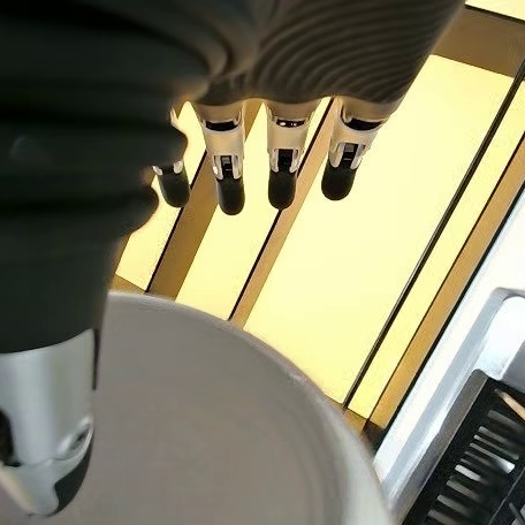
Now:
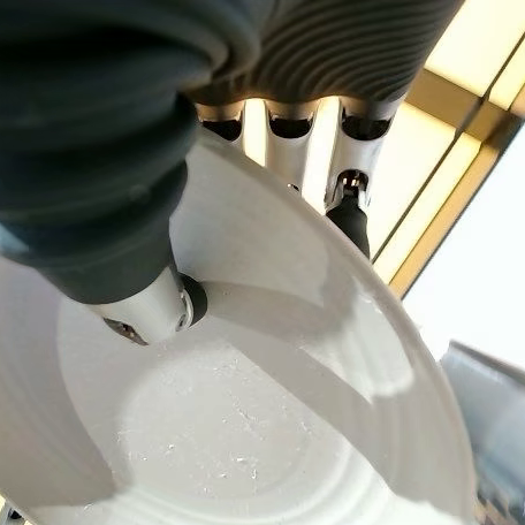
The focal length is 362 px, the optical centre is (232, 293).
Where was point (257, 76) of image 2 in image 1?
on the gripper
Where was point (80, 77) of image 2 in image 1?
on the gripper
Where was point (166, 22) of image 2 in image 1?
on the gripper
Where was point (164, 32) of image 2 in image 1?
on the gripper
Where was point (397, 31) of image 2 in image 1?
on the gripper
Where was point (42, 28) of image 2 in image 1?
on the gripper
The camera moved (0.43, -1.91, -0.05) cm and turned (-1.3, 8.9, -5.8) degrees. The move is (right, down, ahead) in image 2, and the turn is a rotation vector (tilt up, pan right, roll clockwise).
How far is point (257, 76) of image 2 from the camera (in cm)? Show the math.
Same point in image 1: it moves with the camera, so can't triangulate
Depth: about 8.2 cm
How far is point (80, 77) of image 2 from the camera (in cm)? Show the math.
Same point in image 1: it moves with the camera, so can't triangulate
Depth: about 4.2 cm
